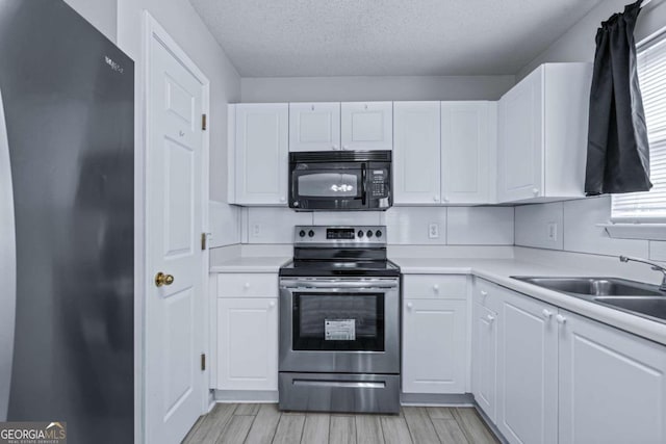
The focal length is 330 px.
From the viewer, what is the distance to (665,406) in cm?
85

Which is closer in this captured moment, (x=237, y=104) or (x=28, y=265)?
(x=28, y=265)

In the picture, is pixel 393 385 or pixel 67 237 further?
pixel 393 385

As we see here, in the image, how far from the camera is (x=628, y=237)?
1.62 meters

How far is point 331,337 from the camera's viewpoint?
6.98ft

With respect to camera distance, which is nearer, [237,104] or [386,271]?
[386,271]

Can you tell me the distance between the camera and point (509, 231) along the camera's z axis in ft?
9.14

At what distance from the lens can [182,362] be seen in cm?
182

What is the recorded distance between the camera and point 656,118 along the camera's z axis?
1.58m

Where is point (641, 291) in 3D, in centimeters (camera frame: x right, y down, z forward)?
(137, 31, 147)

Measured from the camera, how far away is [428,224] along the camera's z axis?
2793mm

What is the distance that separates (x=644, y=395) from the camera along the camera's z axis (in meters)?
0.91

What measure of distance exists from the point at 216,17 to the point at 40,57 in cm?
176

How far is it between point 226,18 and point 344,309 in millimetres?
1968

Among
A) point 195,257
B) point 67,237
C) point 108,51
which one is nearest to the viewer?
point 67,237

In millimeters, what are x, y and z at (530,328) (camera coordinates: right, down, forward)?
(885, 476, 1479)

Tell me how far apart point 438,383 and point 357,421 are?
59cm

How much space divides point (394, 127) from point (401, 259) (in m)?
1.05

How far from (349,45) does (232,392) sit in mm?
2537

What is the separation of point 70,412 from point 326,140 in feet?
7.20

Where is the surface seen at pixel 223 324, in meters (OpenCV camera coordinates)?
(-0.72, 0.68, 2.17)

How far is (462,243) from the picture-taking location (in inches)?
110

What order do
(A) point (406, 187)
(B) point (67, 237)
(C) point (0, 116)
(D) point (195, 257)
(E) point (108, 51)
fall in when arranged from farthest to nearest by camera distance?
(A) point (406, 187), (D) point (195, 257), (E) point (108, 51), (B) point (67, 237), (C) point (0, 116)
